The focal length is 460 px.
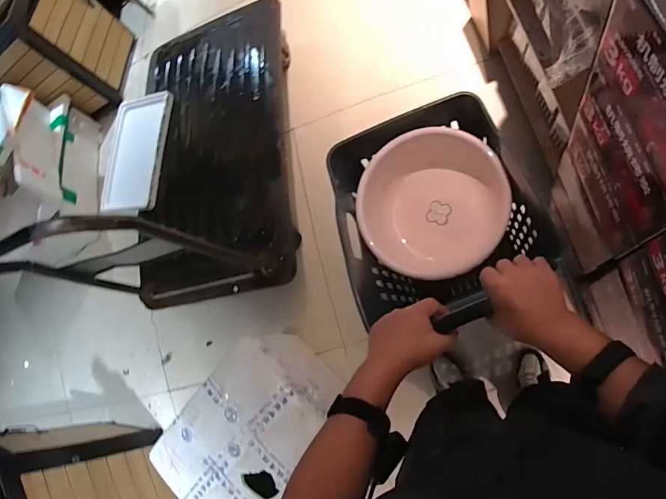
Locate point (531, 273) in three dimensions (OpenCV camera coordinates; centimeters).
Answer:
(23.2, 3.0, 50.2)

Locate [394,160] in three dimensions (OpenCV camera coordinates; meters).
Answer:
(0.139, -0.206, 1.038)

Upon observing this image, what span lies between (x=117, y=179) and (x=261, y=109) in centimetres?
61.2

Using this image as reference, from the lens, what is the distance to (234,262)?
1.251 metres

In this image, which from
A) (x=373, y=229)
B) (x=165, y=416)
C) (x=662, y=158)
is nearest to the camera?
(x=662, y=158)

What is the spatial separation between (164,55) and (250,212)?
81.6 cm

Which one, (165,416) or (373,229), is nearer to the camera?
(373,229)

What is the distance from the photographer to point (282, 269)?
129.6 centimetres

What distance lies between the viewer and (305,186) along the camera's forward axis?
1.579 metres

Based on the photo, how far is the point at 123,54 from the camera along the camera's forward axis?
6.254 feet

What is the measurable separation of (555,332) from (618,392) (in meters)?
0.098

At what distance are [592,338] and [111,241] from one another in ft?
5.854

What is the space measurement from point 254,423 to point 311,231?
2.212 ft

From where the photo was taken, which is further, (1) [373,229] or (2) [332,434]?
(1) [373,229]

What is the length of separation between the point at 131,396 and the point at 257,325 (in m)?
0.693

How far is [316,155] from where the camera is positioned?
1.584m

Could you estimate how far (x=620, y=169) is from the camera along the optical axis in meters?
0.544

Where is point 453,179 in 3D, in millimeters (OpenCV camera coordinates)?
(279, -163, 1030)

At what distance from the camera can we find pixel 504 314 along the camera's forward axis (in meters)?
0.497

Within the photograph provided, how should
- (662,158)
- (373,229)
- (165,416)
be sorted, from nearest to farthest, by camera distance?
(662,158), (373,229), (165,416)

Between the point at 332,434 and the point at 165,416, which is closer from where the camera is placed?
the point at 332,434

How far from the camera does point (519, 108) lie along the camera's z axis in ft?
4.310

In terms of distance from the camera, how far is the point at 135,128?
1.565m
